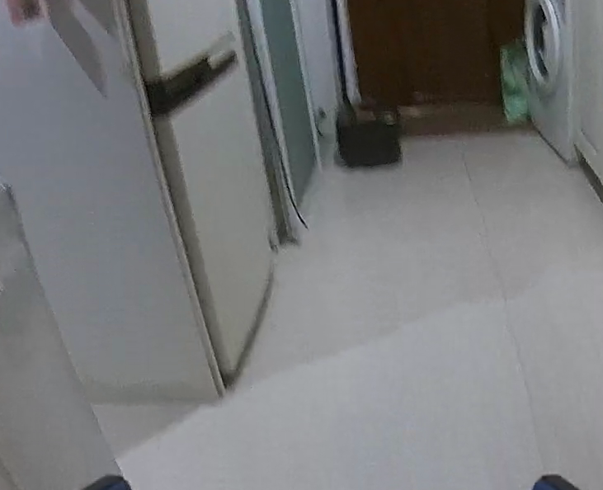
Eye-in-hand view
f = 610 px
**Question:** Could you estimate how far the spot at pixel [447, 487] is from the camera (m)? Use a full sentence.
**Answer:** The range from the camera to the spot at pixel [447, 487] is 1.008 m.

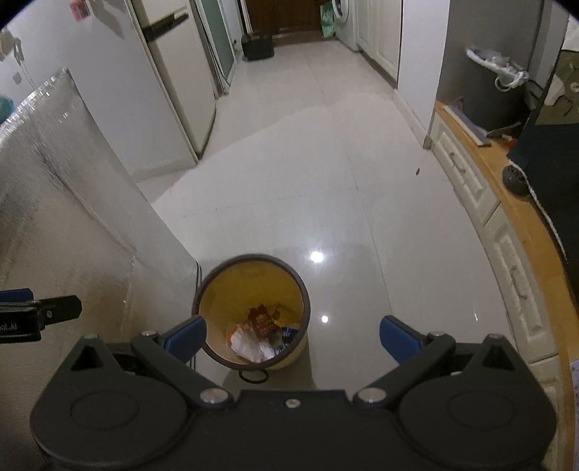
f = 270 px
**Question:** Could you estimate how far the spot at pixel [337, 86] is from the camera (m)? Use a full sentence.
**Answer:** The range from the camera to the spot at pixel [337, 86] is 1.414 m.

